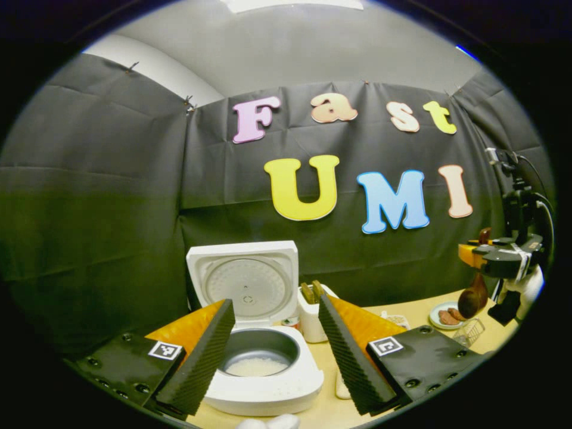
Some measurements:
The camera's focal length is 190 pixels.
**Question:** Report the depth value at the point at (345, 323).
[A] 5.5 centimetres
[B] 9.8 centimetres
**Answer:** B

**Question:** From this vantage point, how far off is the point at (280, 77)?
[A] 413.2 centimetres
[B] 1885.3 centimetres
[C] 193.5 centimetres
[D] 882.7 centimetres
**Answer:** C

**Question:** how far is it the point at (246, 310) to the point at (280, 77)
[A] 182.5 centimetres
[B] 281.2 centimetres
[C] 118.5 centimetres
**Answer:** B

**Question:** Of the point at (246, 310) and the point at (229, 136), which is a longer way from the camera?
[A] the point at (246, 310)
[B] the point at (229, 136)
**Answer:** B

